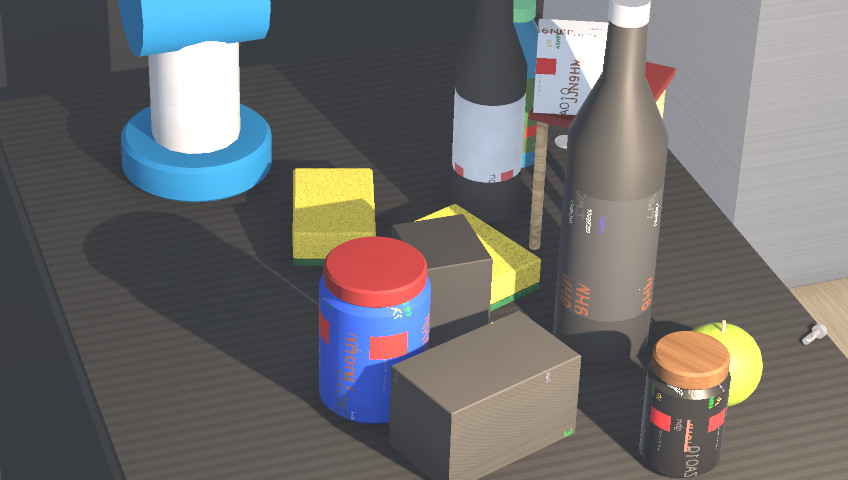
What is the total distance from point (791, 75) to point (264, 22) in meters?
1.205

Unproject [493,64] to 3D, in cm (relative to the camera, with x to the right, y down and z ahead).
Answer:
(5.7, -14.5, 181.9)

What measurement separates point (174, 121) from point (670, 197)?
17.30 inches

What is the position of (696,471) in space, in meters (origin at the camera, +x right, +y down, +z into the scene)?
(0.199, 0.169, 1.604)

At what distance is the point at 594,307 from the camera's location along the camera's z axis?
1.703m

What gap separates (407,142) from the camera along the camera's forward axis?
2006 mm

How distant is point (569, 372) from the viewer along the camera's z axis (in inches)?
63.56

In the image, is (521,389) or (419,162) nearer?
(521,389)

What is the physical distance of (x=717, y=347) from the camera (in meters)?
1.586

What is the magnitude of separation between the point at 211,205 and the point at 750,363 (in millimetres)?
513

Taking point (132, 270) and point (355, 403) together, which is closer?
point (355, 403)

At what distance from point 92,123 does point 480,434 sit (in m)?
0.609

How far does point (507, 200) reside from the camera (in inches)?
74.51

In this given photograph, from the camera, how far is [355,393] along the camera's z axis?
1635 mm

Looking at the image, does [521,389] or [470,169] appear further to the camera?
[470,169]

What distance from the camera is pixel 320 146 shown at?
1996 millimetres

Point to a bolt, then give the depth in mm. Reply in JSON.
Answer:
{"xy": [815, 333], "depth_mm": 1757}

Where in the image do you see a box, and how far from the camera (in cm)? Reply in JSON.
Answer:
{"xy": [484, 399], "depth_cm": 156.7}

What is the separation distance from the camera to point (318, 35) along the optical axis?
2212mm
